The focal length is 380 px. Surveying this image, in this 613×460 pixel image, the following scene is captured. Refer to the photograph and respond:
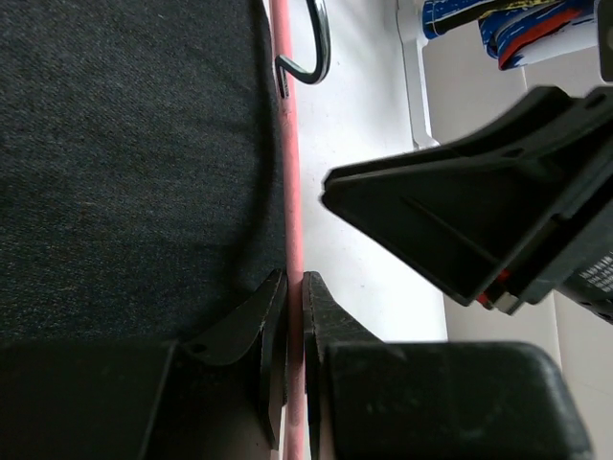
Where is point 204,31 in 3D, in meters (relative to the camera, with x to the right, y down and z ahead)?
(-0.036, -0.070, 0.127)

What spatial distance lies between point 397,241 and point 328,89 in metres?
0.182

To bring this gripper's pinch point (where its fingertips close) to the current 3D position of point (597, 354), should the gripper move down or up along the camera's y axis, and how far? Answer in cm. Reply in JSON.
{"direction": "down", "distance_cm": 14.2}

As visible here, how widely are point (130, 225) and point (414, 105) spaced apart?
482 millimetres

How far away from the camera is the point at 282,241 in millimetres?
162

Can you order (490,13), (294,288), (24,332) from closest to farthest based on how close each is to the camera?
1. (24,332)
2. (294,288)
3. (490,13)

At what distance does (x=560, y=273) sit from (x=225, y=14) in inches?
6.75

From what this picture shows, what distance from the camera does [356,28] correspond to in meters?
0.380

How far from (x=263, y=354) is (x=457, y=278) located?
11.8 centimetres

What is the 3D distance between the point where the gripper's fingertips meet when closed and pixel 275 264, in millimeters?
12

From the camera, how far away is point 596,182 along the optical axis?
14.2cm

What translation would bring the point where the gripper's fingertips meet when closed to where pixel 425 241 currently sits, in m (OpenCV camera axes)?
(0.058, -0.013, 0.017)

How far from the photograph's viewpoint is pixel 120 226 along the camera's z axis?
0.100 meters

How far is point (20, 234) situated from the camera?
80mm

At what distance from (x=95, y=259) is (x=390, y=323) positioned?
0.307 meters

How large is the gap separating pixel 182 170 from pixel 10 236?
50 millimetres

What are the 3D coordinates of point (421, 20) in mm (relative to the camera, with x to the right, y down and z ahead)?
(131, -249, 430)

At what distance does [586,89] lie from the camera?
51.0 cm

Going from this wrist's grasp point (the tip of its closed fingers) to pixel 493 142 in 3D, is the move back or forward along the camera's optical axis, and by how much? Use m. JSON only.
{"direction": "forward", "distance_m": 0.023}

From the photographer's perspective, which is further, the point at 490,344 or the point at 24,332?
the point at 24,332

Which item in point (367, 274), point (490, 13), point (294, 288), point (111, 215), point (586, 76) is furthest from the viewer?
point (586, 76)

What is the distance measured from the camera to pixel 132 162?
101 millimetres

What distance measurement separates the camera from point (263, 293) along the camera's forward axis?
11.2 centimetres

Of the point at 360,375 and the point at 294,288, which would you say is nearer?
the point at 360,375

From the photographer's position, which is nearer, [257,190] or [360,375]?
[360,375]

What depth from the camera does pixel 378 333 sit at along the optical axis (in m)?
0.333

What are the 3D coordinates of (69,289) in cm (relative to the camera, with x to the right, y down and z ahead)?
(-5.7, 1.3, 8.8)
